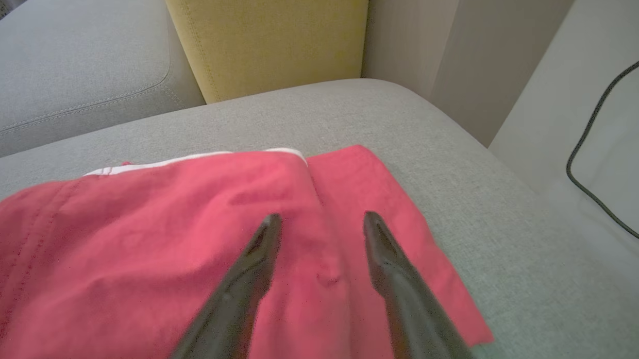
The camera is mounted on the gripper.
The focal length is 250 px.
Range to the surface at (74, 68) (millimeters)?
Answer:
445
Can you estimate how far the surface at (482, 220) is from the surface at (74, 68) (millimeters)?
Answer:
658
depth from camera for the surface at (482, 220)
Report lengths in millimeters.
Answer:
196
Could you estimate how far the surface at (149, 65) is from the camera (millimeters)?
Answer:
473
